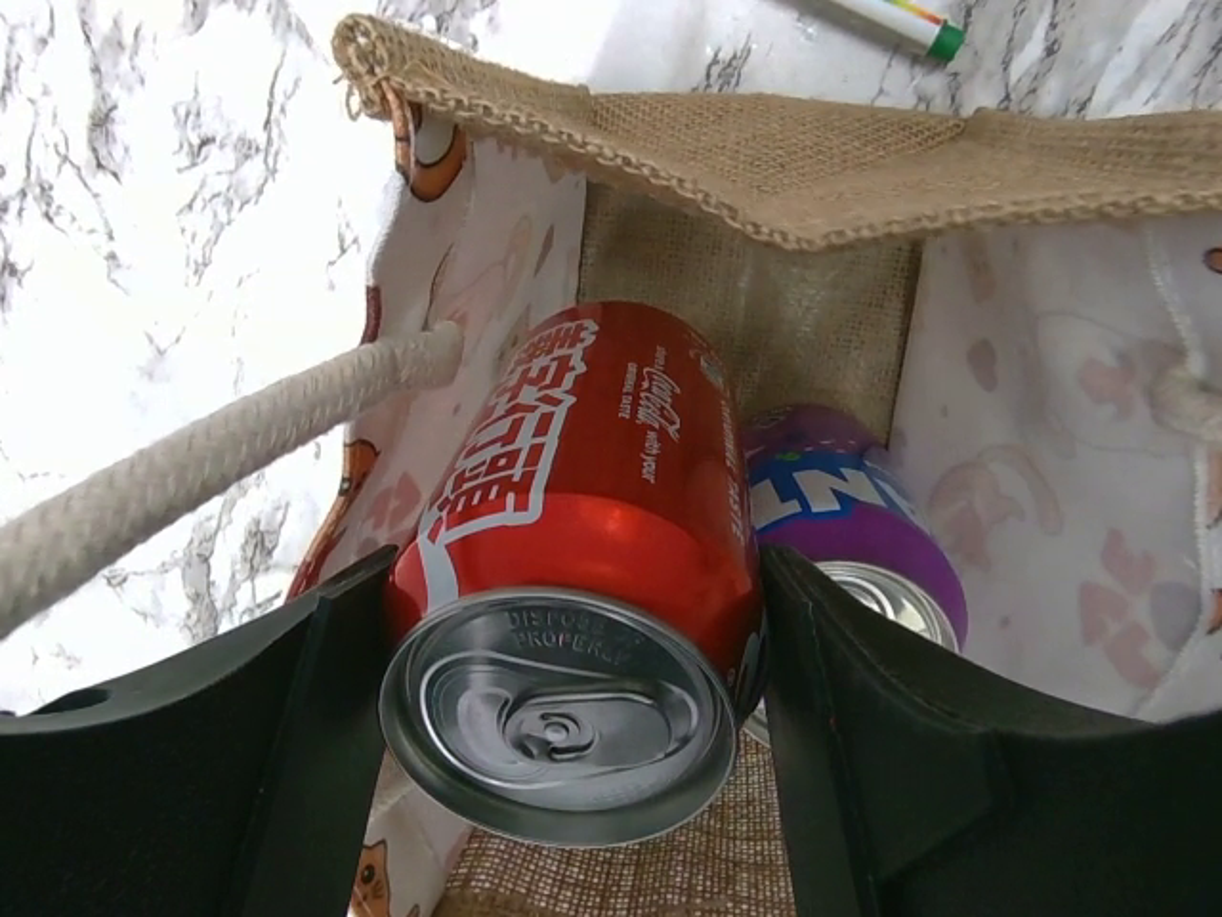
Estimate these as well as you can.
<question>What is the maximum extent of the red cola can at [569, 688]? Reply in plain English.</question>
<answer>close to 11.3cm</answer>
<question>Determine whether the red cola can at [569, 688] is wider than 12cm.</question>
<answer>No</answer>
<question>How far is the canvas bag at [736, 209] away from the red cola can at [569, 688]? Reply in plain English.</question>
<answer>approx 7.4cm</answer>
